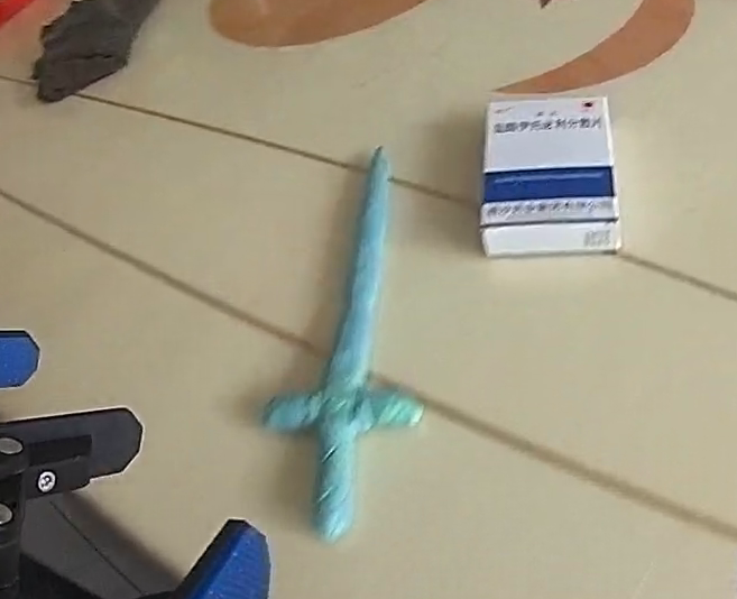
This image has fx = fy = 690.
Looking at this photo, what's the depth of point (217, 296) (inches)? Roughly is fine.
Maybe 14in.
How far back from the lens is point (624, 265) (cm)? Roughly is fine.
About 29cm.
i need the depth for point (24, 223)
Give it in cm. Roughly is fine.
I'd estimate 44cm.
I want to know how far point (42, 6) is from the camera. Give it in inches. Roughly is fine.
26in, roughly.
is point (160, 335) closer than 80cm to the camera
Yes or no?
Yes.
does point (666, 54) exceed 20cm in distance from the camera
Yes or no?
Yes.
